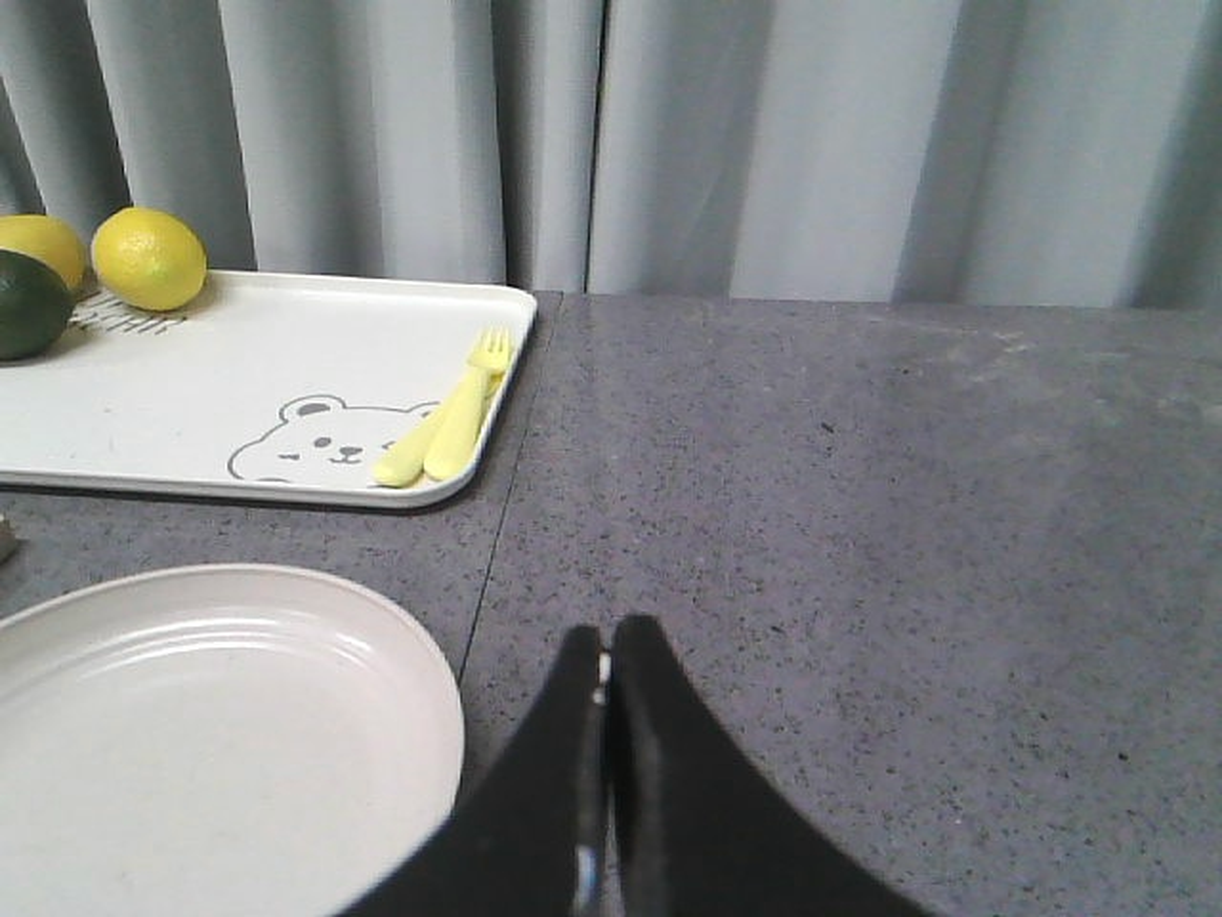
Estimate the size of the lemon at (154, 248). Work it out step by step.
True size ≈ 6.4 cm
Endpoints: (128, 300), (171, 215)
Apparent size = √((171 - 128)² + (300 - 215)²) = 95 px
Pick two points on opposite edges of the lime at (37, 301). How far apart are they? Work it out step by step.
True size ≈ 5.4 cm
Endpoints: (37, 260), (37, 352)
Apparent size = 352 - 260 = 92 px
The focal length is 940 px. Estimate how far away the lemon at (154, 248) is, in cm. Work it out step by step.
Depth = focal length · true size / apparent size = 940 · 6.4 / 95 = 63.3 cm
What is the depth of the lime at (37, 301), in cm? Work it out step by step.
Depth = focal length · true size / apparent size = 940 · 5.4 / 92 = 55.2 cm
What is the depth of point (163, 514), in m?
0.448
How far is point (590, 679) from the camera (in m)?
0.096
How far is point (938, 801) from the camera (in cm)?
31.4
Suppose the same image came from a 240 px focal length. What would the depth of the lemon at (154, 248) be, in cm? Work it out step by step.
Depth = focal length · true size / apparent size = 240 · 6.4 / 95 = 16.2 cm
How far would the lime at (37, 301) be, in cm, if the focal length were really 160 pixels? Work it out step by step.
Depth = focal length · true size / apparent size = 160 · 5.4 / 92 = 9.4 cm
